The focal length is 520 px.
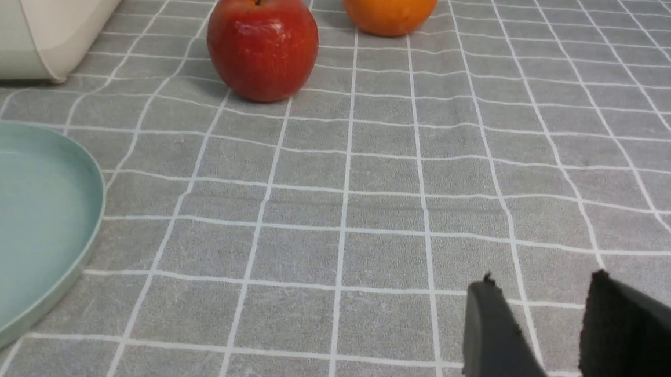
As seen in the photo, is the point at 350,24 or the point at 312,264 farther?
the point at 350,24

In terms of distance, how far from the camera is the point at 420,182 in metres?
0.335

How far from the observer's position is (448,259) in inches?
11.20

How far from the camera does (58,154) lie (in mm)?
328

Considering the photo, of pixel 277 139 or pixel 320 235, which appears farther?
pixel 277 139

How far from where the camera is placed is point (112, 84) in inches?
16.24

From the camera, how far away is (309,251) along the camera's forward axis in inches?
11.29

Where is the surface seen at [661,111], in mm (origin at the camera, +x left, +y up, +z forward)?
(-251, 59, 406)

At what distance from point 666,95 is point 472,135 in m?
0.180

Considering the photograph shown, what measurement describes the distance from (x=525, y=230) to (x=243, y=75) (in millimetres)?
216

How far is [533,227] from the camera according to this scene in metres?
0.305

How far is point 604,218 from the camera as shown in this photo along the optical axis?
31.4 cm

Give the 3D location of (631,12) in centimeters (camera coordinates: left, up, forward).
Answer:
(-30.7, 18.3, 54.8)

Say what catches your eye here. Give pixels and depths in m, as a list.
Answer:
- plate (7, 229): 0.288 m

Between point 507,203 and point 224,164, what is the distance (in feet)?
0.589

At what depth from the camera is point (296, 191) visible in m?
0.324

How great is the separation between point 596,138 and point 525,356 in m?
0.335

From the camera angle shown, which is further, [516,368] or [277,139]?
[277,139]
